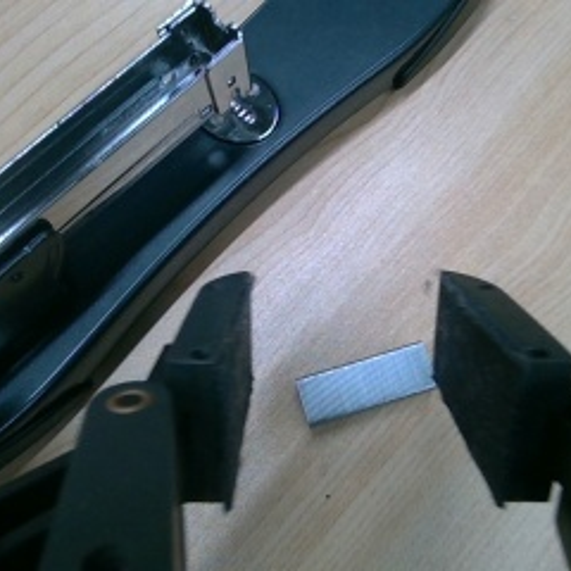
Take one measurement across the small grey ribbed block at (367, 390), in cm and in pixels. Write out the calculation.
Physical size ≈ 1.2 cm
Edges: (359, 363), (373, 406)
Apparent size = √((373 - 359)² + (406 - 363)²) = 45 px
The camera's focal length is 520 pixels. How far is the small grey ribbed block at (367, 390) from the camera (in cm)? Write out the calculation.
Depth = focal length · physical size / apparent size = 520 · 1.2 / 45 = 13.9 cm
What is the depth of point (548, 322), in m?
0.14
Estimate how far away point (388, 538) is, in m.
0.13
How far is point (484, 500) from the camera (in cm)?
13.2
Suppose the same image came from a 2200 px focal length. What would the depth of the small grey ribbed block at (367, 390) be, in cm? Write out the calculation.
Depth = focal length · physical size / apparent size = 2200 · 1.2 / 45 = 58.7 cm
